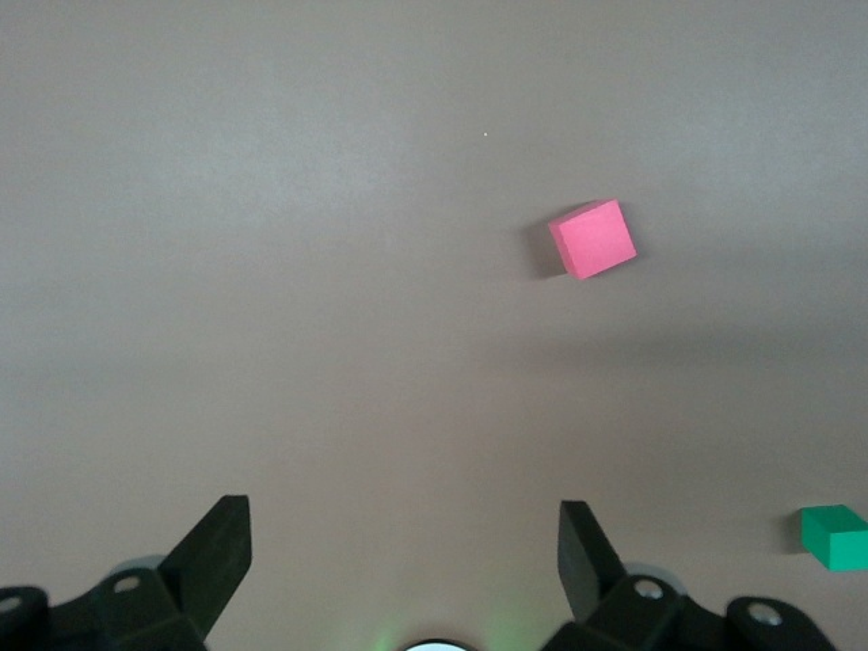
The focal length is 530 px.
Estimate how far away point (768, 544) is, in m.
0.64
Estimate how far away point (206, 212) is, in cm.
57.8
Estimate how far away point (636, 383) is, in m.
0.60
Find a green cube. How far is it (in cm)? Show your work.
Position in the image: (833, 529)
Edges: (834, 506), (834, 570)
Apparent span = 570 − 506 = 64 px
Actual span ≈ 7.1 cm
Distance from the camera = focal length × actual span ÷ apparent span = 530 × 7.1 ÷ 64 = 58.8 cm
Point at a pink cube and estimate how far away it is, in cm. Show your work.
Position in the image: (592, 236)
Edges: (560, 252), (626, 225)
Apparent span = √((626 − 560)² + (252 − 225)²) = 71 px
Actual span ≈ 6.6 cm
Distance from the camera = focal length × actual span ÷ apparent span = 530 × 6.6 ÷ 71 = 49.3 cm
